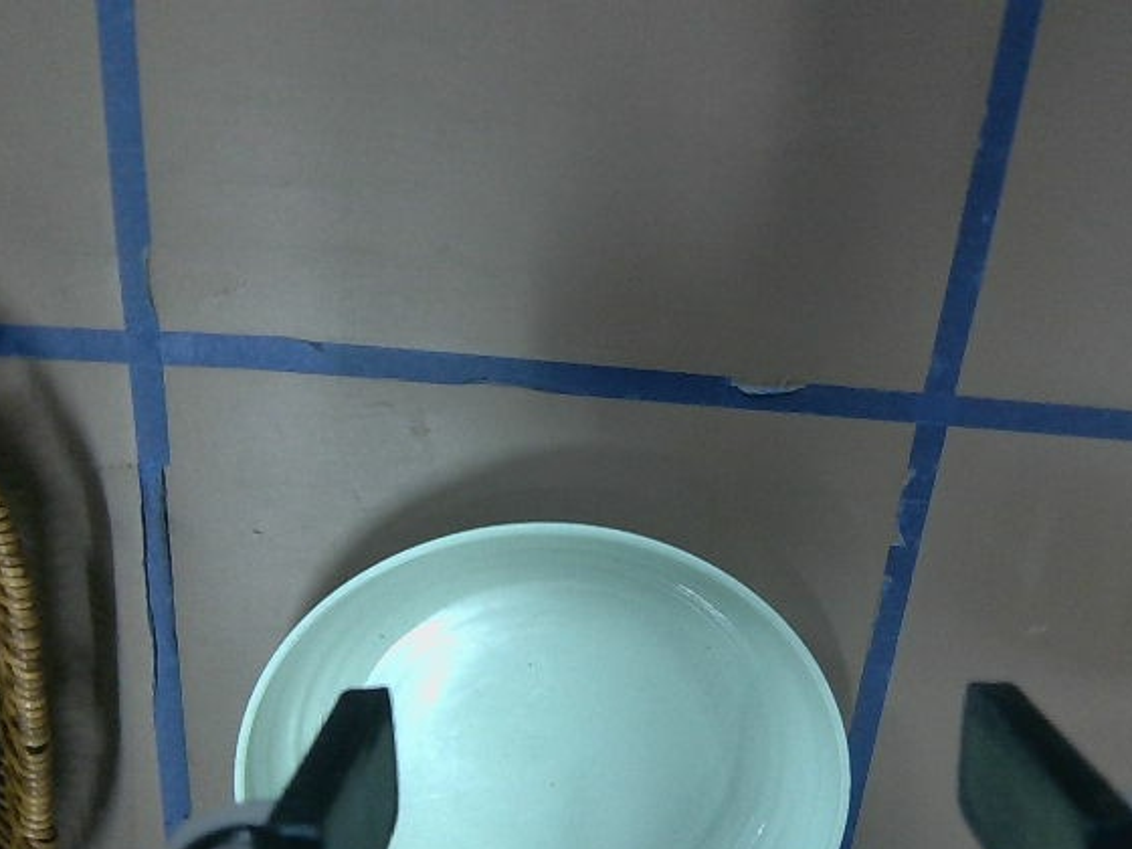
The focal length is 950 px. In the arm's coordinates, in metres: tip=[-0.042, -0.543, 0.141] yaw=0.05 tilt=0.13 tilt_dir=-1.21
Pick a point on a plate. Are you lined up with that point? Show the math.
Plate: pixel (621, 748)
Spot straight below the gripper: (637, 463)
Error right in the image ≈ -0.006 m
Error up in the image ≈ -0.100 m
Image right, in the arm's axes = (cos(yaw), sin(yaw)) = (cos(0.05), sin(0.05)) = (0.999, 0.050)
Image up, in the arm's axes = (-sin(yaw), cos(yaw)) = (-0.050, 0.999)
Move = error right × image right + error up × image up = -0.006 × (0.999, 0.050) + (-0.100) × (-0.050, 0.999) = (-0.001, -0.100) m
Goal = tip + move = (-0.042, -0.543) + (-0.001, -0.100) = (-0.043, -0.643) m
Length of the move = √((-0.001)² + (-0.100)²) = 0.100 m
Lined up (within 0.02 m)? 0.100 ≥ 0.02, so no
